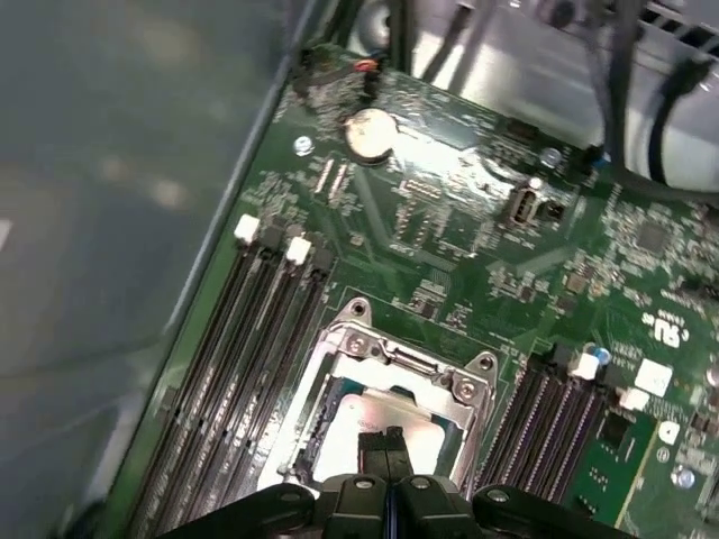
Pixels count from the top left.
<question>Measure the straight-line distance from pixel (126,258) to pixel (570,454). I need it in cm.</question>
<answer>approx. 17.4cm</answer>
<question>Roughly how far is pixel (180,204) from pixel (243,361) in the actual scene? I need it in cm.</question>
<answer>approx. 6.8cm</answer>
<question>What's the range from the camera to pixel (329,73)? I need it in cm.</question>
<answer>approx. 18.1cm</answer>
